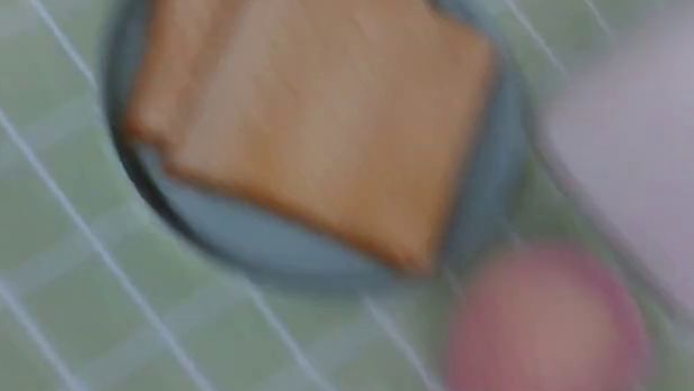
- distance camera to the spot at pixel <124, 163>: 41.1 centimeters.
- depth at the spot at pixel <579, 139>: 41.8 centimeters.
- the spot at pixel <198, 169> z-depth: 39.6 centimeters.
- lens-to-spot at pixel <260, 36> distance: 41.5 centimeters.
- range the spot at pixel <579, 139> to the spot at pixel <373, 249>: 9.4 centimeters.
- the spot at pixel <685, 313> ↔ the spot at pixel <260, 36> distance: 21.2 centimeters.
